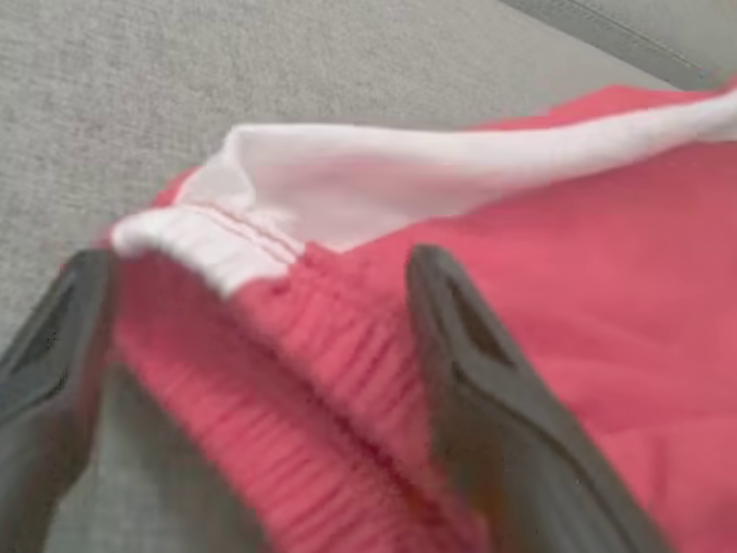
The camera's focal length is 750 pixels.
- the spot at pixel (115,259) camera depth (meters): 0.10
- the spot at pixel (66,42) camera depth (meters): 0.14
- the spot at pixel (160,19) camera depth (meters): 0.17
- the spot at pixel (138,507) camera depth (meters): 0.10
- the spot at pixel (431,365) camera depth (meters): 0.09
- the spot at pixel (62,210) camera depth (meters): 0.12
